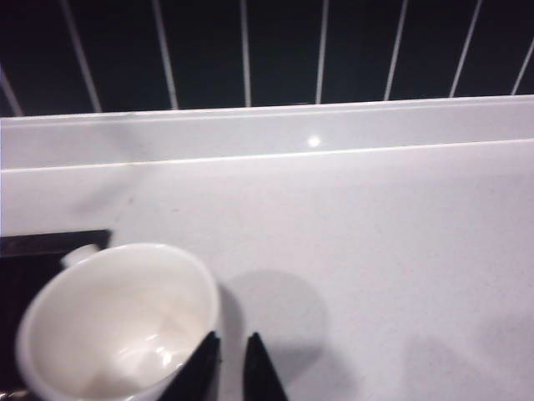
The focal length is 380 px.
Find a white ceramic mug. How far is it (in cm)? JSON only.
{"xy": [108, 333], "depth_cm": 22.3}
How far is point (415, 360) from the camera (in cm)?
25.1
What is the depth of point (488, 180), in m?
0.41
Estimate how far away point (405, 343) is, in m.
0.26
